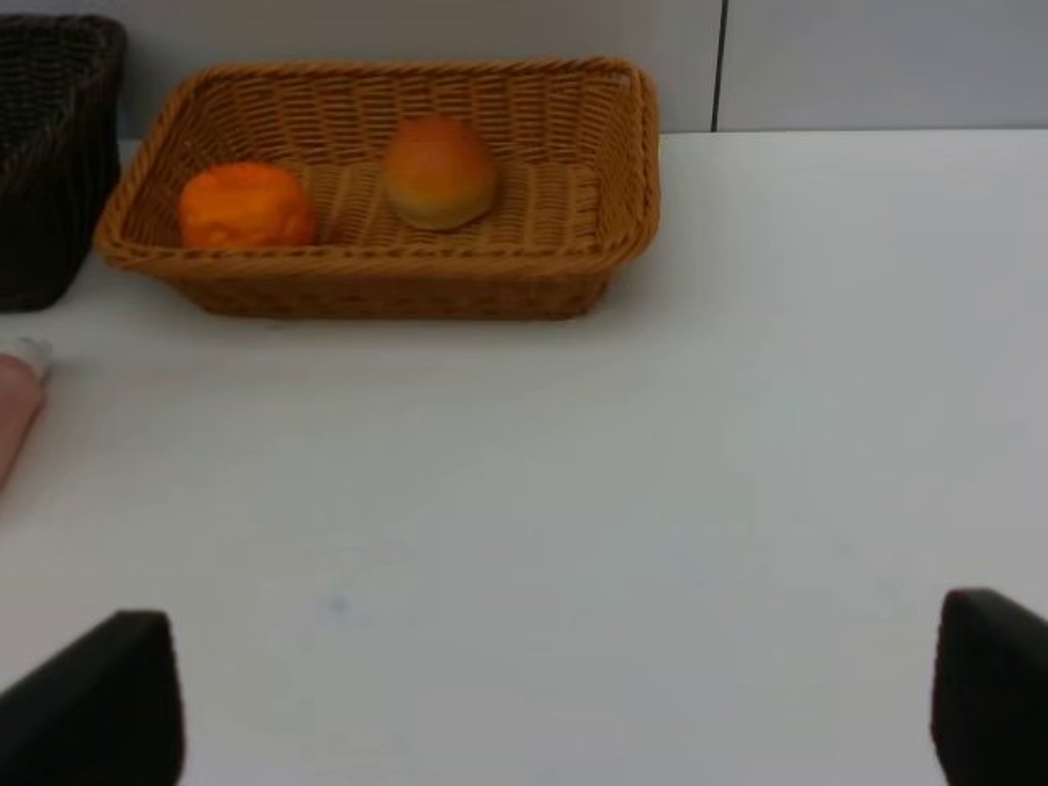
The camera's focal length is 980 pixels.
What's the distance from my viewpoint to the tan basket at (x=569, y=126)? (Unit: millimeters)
Maybe 619 millimeters.

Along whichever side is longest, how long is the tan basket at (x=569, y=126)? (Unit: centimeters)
Somewhere around 28.8 centimeters.

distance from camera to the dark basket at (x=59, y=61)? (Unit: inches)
24.2 inches.

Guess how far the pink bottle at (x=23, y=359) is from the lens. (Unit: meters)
Looks like 0.507 meters.

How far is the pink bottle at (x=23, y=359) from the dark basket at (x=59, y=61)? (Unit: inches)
About 8.7 inches apart.

